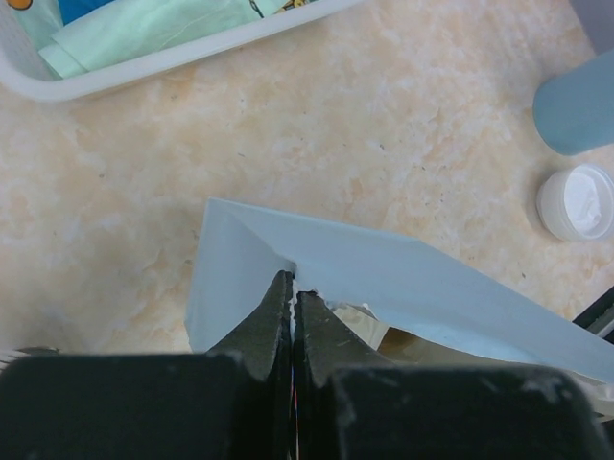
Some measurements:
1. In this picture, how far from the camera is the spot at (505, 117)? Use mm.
The depth is 523 mm.
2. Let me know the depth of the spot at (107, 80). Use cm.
It's roughly 27.8 cm from the lens.
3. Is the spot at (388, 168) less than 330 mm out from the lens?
No.
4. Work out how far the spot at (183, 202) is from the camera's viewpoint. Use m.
Roughly 0.387 m from the viewpoint.
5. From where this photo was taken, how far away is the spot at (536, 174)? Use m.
Close to 0.530 m.
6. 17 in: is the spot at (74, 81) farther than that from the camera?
No.
